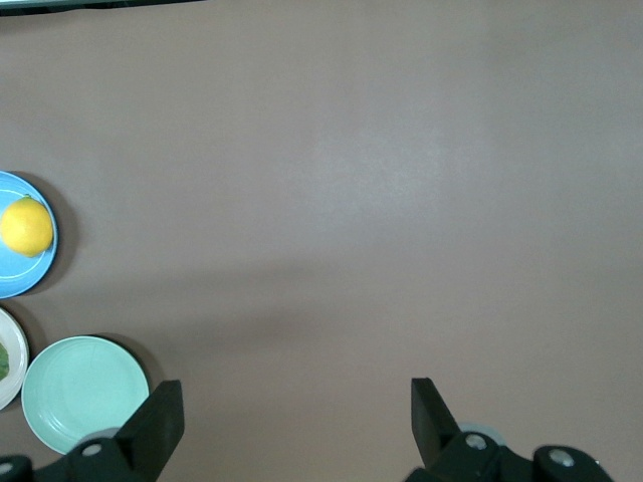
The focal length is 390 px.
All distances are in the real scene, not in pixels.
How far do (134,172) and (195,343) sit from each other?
0.289 m

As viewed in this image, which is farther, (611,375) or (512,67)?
(611,375)

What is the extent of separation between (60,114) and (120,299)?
0.301m

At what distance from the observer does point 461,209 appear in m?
0.611

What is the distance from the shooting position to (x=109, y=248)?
24.17 inches

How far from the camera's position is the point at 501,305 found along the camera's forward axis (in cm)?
62.4

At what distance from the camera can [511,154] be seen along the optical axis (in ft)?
1.982

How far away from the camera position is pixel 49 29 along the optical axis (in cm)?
58.5

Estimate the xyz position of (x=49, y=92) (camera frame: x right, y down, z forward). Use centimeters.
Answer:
(-42.3, -23.1, 59.3)

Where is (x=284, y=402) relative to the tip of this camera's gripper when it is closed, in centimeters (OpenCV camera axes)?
(-5.3, 20.2, 47.1)

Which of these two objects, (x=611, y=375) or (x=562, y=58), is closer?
(x=562, y=58)

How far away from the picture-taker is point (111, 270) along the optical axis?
0.617m

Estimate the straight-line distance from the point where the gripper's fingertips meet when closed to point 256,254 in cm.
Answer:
46.4

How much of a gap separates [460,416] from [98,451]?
2.133 ft

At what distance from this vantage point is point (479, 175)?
1.991ft

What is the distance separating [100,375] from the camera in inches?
24.51

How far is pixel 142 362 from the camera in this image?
24.76 inches

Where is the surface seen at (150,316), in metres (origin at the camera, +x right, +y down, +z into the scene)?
(-0.280, 0.120, 0.623)

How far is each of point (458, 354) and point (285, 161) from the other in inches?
16.41

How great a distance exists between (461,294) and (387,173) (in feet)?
0.748

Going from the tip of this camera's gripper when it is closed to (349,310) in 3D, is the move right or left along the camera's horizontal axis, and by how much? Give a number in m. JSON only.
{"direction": "right", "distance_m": 0.051}

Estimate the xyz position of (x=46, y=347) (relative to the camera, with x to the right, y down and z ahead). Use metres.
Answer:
(-0.452, 0.172, 0.627)

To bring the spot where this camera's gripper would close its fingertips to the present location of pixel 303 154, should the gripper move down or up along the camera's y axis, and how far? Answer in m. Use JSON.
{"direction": "up", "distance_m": 0.197}

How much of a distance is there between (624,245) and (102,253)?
833mm
